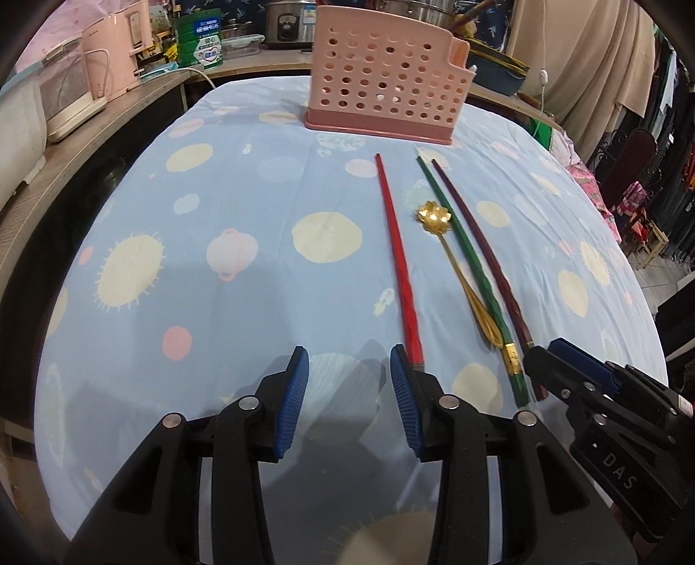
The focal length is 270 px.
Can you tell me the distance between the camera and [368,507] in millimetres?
90

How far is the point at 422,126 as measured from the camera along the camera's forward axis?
0.27 m

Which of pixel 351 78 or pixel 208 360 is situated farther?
pixel 351 78

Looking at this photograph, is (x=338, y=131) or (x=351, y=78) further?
(x=338, y=131)

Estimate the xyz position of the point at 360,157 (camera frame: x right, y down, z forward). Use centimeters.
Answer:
(1.1, -11.7, 23.3)

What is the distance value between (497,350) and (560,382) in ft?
0.16

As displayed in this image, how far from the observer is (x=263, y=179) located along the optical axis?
0.20 metres

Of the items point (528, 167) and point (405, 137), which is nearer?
point (405, 137)

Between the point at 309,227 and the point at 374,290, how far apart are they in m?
0.06

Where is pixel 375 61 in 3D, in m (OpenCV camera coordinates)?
(0.027, -0.219, 0.197)

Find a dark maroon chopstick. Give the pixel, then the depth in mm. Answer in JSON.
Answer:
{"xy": [500, 276], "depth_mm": 172}

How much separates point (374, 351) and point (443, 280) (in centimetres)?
6.8

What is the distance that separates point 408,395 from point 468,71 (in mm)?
320

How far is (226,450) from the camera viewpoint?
0.180 feet

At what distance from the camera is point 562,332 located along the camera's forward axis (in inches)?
6.05

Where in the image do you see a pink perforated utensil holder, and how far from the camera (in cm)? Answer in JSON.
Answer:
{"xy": [385, 78], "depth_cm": 21.4}

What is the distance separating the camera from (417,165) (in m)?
0.24

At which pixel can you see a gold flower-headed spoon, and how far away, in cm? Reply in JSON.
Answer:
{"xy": [456, 270], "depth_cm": 17.2}

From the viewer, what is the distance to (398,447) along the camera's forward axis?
0.11 metres

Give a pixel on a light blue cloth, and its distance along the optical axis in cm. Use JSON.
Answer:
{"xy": [216, 260], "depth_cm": 15.3}

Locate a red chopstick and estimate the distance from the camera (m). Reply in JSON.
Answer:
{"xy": [398, 257], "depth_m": 0.169}

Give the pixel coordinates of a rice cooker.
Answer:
(288, 21)

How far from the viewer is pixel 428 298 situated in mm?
157
